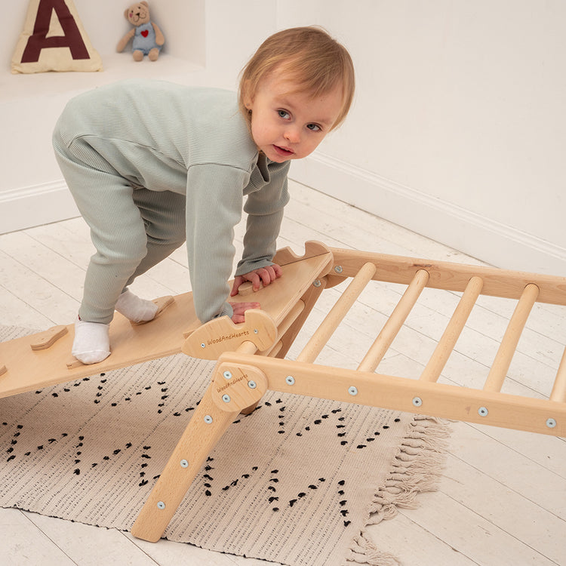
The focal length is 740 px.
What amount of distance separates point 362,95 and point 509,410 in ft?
5.33

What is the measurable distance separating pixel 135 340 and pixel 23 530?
0.38 m

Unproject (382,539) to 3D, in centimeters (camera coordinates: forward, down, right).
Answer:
(126, 44, 17)

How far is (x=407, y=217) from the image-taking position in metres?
2.46

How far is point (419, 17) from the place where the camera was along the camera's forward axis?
2.21 metres

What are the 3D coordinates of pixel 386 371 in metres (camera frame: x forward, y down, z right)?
(1.71, 0.20, 0.24)

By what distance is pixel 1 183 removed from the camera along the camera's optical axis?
7.48ft

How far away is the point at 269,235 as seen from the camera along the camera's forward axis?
148cm

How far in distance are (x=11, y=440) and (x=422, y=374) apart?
0.84 metres

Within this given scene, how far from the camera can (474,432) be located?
60.4 inches

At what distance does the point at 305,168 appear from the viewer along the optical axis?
2.76 m

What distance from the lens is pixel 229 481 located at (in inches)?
54.8

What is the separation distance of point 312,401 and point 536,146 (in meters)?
0.98

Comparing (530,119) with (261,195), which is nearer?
(261,195)

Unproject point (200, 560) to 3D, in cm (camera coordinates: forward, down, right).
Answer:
(122, 46, -14)

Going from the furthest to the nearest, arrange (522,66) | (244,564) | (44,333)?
(522,66), (44,333), (244,564)

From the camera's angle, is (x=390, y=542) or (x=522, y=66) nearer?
(x=390, y=542)

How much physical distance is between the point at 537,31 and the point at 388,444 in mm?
1170

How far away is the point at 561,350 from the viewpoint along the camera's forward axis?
1.83 m

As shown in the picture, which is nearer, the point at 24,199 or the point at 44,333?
the point at 44,333

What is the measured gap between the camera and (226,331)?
1222 mm

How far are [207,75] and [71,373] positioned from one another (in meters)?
1.52

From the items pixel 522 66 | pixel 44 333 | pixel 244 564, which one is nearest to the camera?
pixel 244 564
